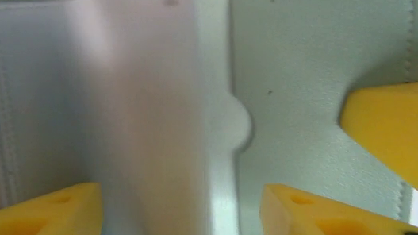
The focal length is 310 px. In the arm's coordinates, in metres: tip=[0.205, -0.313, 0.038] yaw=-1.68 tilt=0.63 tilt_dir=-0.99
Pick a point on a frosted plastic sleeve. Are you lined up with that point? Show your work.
Frosted plastic sleeve: at (139, 130)
Going straight down, the gripper lands at: (174, 192)
Offset right in the image ≈ -0.011 m
Offset up in the image ≈ 0.021 m
Image right, in the arm's axes = (cos(yaw), sin(yaw)) = (cos(-1.68), sin(-1.68)) = (-0.109, -0.994)
Image up, in the arm's axes = (-sin(yaw), cos(yaw)) = (0.994, -0.109)
Move = offset right × image right + offset up × image up = -0.011 × (-0.109, -0.994) + 0.021 × (0.994, -0.109) = (0.022, 0.009) m
Target = tip + move = (0.205, -0.313) + (0.022, 0.009) = (0.227, -0.304) m
Distance to move = √(0.022² + 0.009²) = 0.024 m
Lined up (within 0.02 m)? 0.024 ≥ 0.02, so no
